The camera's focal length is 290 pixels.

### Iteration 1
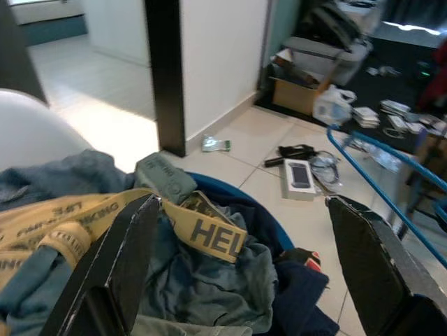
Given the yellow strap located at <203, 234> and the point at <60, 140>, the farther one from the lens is the point at <60, 140>.
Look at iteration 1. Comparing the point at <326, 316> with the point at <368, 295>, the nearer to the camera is the point at <368, 295>.
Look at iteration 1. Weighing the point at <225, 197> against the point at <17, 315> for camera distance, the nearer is the point at <17, 315>.

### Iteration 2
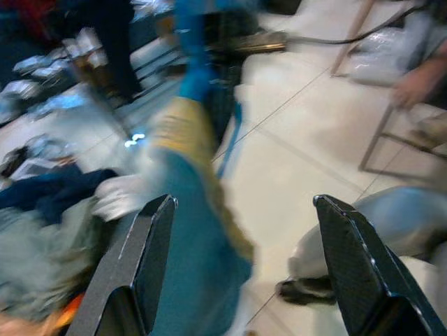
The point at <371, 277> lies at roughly 2.8 inches from the camera.
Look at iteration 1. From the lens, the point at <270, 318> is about 8.8 inches away.

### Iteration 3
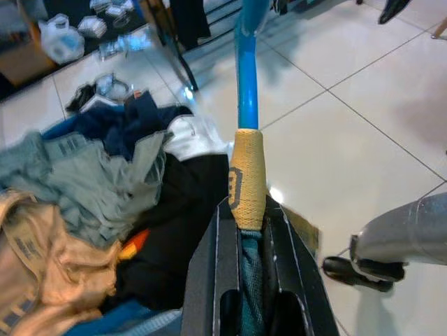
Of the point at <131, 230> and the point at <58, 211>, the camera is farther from the point at <58, 211>.

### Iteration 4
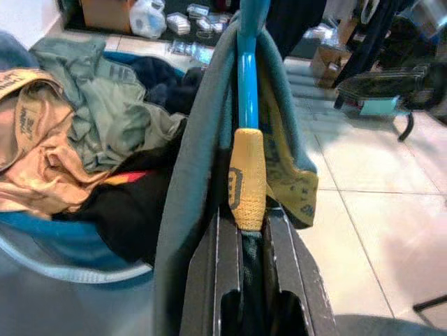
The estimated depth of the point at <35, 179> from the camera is 11.7 inches.
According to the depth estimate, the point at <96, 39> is 15.3 inches from the camera.
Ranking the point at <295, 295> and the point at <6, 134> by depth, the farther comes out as the point at <6, 134>.
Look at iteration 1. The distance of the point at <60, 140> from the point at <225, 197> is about 9.1 inches.

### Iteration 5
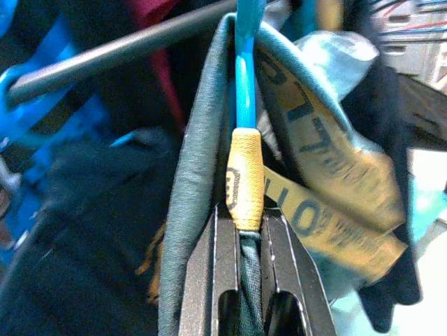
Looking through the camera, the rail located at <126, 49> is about 9.2 inches away.
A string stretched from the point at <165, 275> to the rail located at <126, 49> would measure 8.0 inches.
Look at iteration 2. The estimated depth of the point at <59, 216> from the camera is 16.5 inches.
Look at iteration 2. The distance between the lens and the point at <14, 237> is 16.1 inches.
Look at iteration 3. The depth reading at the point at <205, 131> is 15.1 inches.
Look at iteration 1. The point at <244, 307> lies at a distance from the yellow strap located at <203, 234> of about 2.8 inches.
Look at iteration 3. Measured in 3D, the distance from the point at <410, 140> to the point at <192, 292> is 47.8 inches.
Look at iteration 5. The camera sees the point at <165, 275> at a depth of 3.5 inches.
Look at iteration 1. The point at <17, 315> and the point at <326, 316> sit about 9.5 inches from each other.
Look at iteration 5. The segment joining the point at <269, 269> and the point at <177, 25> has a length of 9.2 inches.
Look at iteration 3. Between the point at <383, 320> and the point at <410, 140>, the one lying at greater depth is the point at <410, 140>.
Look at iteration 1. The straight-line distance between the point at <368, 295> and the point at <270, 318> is 6.4 inches.
